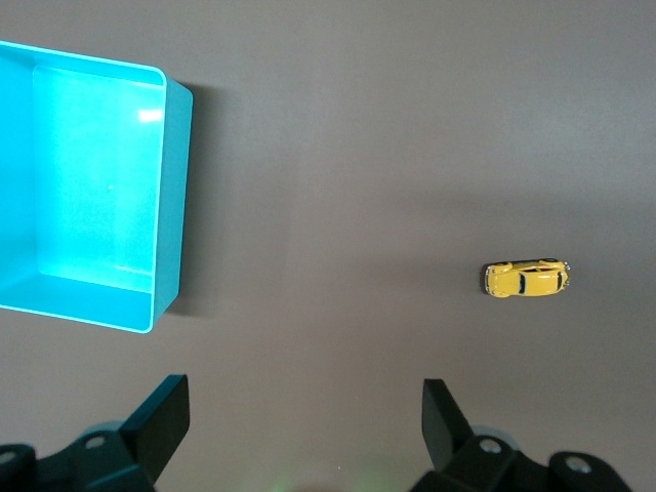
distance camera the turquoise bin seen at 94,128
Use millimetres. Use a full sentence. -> From where the picture was taken, the turquoise bin seen at 94,128 is about 549 millimetres away.
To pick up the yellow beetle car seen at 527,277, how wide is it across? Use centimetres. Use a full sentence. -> To grasp the yellow beetle car seen at 527,277, the gripper must open about 4.8 centimetres.
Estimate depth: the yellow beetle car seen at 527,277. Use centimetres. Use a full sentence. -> From where the picture was taken, the yellow beetle car seen at 527,277 is about 53.1 centimetres away.
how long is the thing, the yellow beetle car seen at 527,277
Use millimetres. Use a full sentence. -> Along its longest axis, the yellow beetle car seen at 527,277 measures 111 millimetres.
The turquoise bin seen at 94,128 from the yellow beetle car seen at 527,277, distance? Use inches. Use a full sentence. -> distance from the turquoise bin seen at 94,128 to the yellow beetle car seen at 527,277 is roughly 24.7 inches
